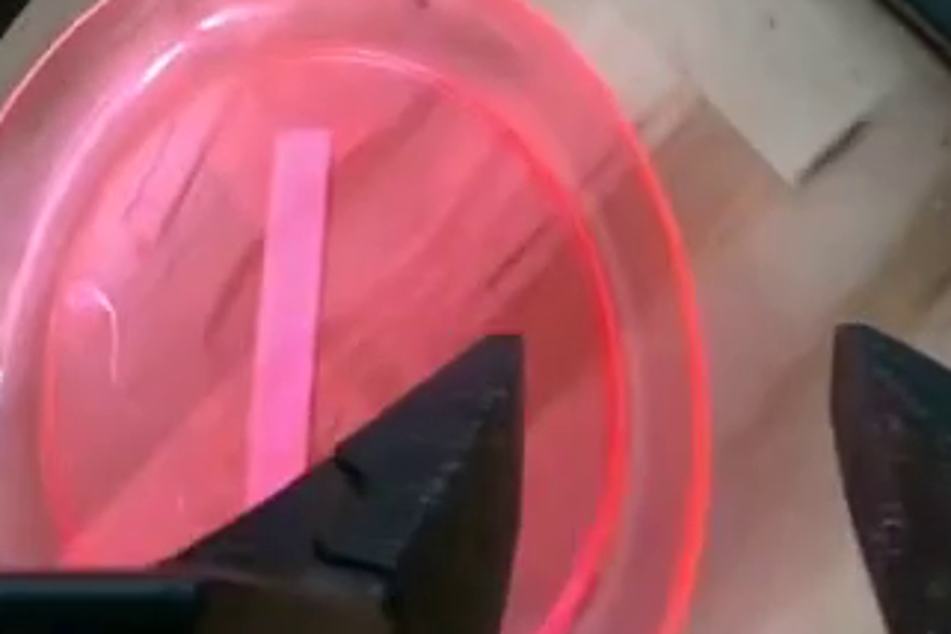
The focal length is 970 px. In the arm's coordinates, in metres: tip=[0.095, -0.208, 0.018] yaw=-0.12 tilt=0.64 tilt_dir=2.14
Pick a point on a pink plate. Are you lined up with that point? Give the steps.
Pink plate: pixel (312, 179)
Where the gripper would land if it went straight down: (762, 360)
Error right in the image: about -0.079 m
Error up in the image: about 0.031 m
Image right, in the arm's axes = (cos(yaw), sin(yaw)) = (cos(-0.12), sin(-0.12)) = (0.993, -0.120)
Image up, in the arm's axes = (-sin(yaw), cos(yaw)) = (0.120, 0.993)
Move = error right * image right + error up * image up = -0.079 * (0.993, -0.120) + 0.031 * (0.120, 0.993) = (-0.075, 0.040) m
New position = tip + move = (0.095, -0.208) + (-0.075, 0.040) = (0.020, -0.168) m
Length of the move = sqrt((-0.075)^2 + 0.040^2) = 0.085 m
Lined up (within 0.02 m)? 0.085 >= 0.02, so no
